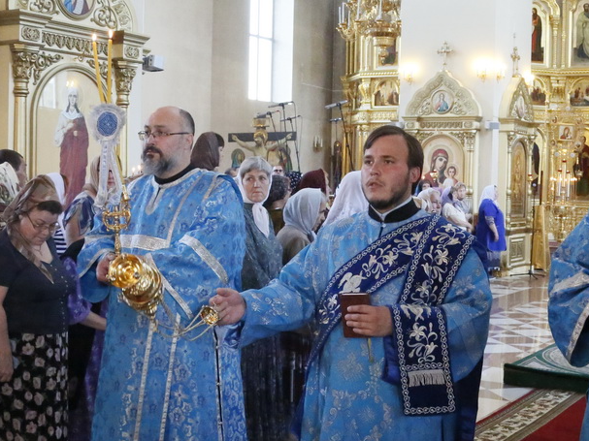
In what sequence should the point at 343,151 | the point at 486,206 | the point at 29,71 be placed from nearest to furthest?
the point at 29,71 < the point at 486,206 < the point at 343,151

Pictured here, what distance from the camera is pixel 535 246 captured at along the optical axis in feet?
60.4

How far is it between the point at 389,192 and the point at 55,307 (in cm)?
202

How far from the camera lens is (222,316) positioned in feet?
9.43

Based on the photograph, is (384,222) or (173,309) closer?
(384,222)

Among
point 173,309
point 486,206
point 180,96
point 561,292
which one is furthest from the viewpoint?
point 180,96

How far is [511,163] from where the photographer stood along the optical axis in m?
17.8

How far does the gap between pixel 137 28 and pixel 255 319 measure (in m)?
8.22

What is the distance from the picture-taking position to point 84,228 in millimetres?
5526

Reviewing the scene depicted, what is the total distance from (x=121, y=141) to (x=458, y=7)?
919 centimetres

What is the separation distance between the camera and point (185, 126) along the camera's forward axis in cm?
374

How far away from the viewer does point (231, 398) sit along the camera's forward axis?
3.69 meters

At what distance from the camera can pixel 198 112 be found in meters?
18.1

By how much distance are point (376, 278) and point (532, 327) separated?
26.4ft

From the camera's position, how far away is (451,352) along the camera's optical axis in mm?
2778

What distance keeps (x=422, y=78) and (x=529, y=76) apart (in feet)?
10.1

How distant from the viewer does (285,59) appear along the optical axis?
2072 centimetres

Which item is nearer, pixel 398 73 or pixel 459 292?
pixel 459 292

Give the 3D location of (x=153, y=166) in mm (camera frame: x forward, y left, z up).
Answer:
(3716, 553, 213)

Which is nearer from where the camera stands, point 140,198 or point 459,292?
point 459,292

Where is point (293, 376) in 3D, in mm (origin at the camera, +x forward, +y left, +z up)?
(5592, 5, -943)

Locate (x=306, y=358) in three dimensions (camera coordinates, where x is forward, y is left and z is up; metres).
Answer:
(5.63, -0.07, -0.84)

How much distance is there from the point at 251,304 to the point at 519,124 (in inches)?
619
